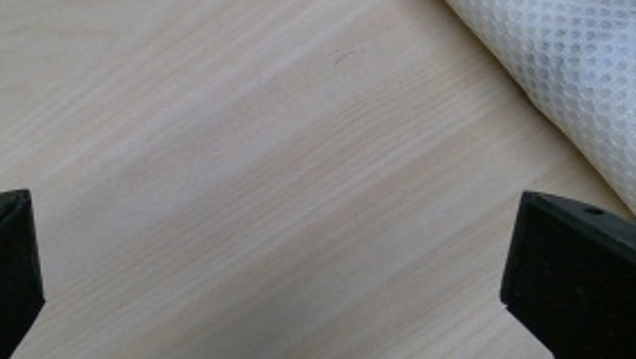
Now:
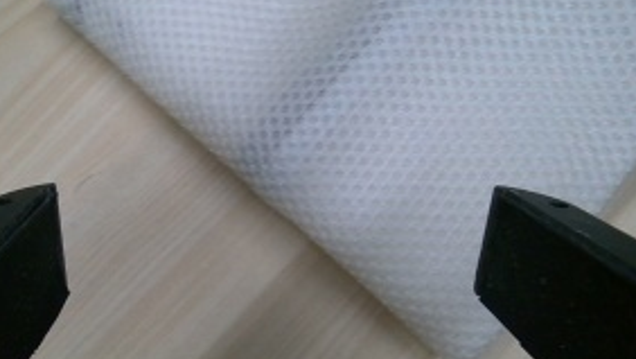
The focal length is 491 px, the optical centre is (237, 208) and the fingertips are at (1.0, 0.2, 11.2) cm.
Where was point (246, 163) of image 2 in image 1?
[531, 72]
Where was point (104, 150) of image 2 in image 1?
[371, 29]
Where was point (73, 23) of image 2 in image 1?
out of view
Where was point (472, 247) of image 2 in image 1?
out of view
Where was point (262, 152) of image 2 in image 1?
[554, 62]
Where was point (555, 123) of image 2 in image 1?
out of view
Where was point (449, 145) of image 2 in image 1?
out of view
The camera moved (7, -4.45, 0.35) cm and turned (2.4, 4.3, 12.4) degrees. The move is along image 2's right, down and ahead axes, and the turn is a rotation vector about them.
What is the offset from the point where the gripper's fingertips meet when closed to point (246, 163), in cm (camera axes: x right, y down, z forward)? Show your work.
In image 1: (531, 72)
Lens distortion: small
With the camera's turn undone = (531, 72) rotated by (-2.4, -4.3, -12.4) degrees = (448, 46)
Disparity in x = 448 − 246 = 202 px
Pixels from centre = 448 − 237 = 211 px
Depth = (focal length × move right − pixels from centre × move ahead) / disparity = (491 × 7 − 211 × 0.35) / 202 = (3437 − 73.85) / 202 = 3363.15 / 202 = 16.6 cm
Right of the camera = (x − centre x) × depth / focal length = (246 − 237) × 16.6 / 491 = 0.3 cm
Down from the camera = (y − centre y) × depth / focal length = (163 − 208) × 16.6 / 491 = -1.5 cm
From the fingertips = (right, down, depth) − fingertips = (0.3, -1.5, 16.6) − (1.0, 0.2, 11.2) = (-0.7, -1.7, 5.4) cm
Would closing now pinch that exact spot? no
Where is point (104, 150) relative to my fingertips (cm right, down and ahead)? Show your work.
In image 1: (371, 29)
Lens distortion: small
With the camera's turn undone = (371, 29) rotated by (-2.4, -4.3, -12.4) degrees = (293, 34)
Disparity in x = 293 − 104 = 189 px
Pixels from centre = 293 − 237 = 56 px
Depth = (focal length × move right − pixels from centre × move ahead) / disparity = (491 × 7 − 56 × 0.35) / 189 = (3437 − 19.6) / 189 = 3417.4 / 189 = 18.1 cm
Right of the camera = (x − centre x) × depth / focal length = (104 − 237) × 18.1 / 491 = -4.9 cm
Down from the camera = (y − centre y) × depth / focal length = (150 − 208) × 18.1 / 491 = -2.1 cm
From the fingertips = (right, down, depth) − fingertips = (-4.9, -2.1, 18.1) − (1.0, 0.2, 11.2) = (-5.9, -2.3, 6.9) cm
Would closing now pinch that exact spot? no
